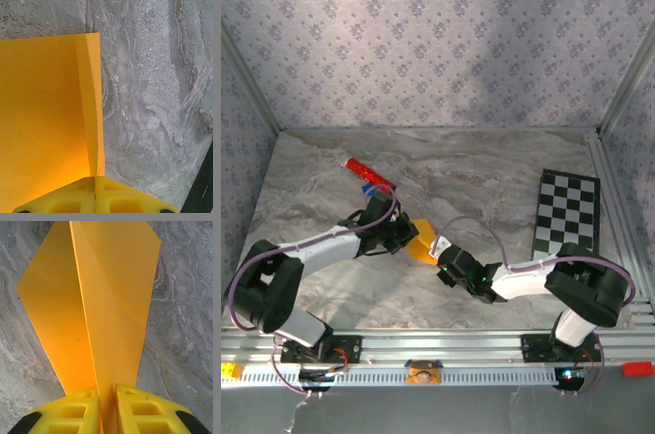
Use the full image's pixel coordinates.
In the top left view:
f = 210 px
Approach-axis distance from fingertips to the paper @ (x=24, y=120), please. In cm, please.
About 3.3 centimeters, forward only.
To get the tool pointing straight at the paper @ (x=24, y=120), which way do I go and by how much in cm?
It needs 3.8 centimeters to the left and 1.6 centimeters up.
